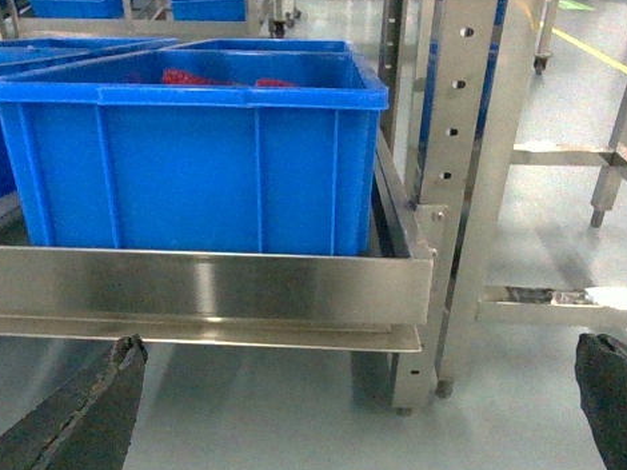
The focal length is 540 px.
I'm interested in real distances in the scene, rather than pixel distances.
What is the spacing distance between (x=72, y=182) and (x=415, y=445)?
1.879ft

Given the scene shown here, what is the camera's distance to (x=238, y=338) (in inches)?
20.88

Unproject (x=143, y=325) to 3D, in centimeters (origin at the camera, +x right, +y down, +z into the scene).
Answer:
(-17.0, 9.0, 53.0)

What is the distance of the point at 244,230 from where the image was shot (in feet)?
1.628

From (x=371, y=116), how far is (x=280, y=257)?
0.149m

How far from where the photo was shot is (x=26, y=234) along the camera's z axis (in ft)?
1.920

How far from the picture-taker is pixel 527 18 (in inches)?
21.68

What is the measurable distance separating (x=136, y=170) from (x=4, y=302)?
0.638ft

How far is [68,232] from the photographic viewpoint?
505mm

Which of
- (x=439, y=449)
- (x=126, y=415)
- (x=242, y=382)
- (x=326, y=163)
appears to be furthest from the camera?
(x=242, y=382)

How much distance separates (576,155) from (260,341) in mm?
1004

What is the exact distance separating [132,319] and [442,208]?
1.191 feet

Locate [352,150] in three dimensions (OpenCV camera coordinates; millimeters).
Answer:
(34, -73, 463)

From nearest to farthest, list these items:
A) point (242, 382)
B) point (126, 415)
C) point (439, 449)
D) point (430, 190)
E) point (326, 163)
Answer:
1. point (126, 415)
2. point (326, 163)
3. point (430, 190)
4. point (439, 449)
5. point (242, 382)

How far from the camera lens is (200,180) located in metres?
0.477

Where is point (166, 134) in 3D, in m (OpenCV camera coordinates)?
(-0.127, -0.086, 0.458)

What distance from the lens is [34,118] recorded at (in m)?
0.457

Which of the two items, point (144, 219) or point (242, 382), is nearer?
point (144, 219)

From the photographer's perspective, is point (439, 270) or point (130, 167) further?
point (439, 270)

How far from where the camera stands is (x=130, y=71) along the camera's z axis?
77.9 cm

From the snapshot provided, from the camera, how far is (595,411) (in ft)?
0.312

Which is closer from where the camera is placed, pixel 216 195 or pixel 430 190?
pixel 216 195

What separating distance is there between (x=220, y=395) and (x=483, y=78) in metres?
0.590
